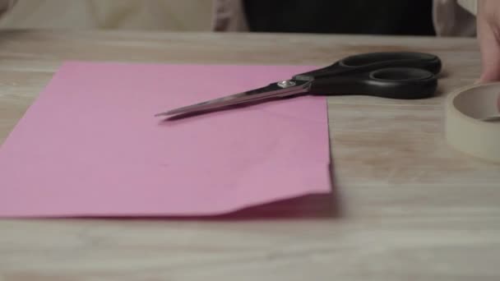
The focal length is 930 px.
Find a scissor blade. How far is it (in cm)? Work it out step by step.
Pixel: (245, 96)
Edges: (156, 116), (309, 83)
Size in the image = sqrt((309 - 156)**2 + (116 - 83)**2) = 157 px
Real size ~ 10.5 cm
Distance = focal length * real size / size in the image = 930 * 10.5 / 157 = 62.2 cm
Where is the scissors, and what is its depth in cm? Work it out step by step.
Pixel: (347, 81)
Edges: (157, 116), (441, 66)
Size in the image = sqrt((441 - 157)**2 + (116 - 66)**2) = 288 px
Real size ~ 19.7 cm
Distance = focal length * real size / size in the image = 930 * 19.7 / 288 = 63.6 cm
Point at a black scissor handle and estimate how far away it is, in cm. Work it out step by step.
Pixel: (376, 63)
Edges: (293, 76), (438, 58)
Size in the image = sqrt((438 - 293)**2 + (76 - 58)**2) = 146 px
Real size ~ 10.4 cm
Distance = focal length * real size / size in the image = 930 * 10.4 / 146 = 66.2 cm
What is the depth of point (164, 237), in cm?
49.3
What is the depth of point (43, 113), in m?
0.616
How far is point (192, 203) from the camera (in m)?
0.510
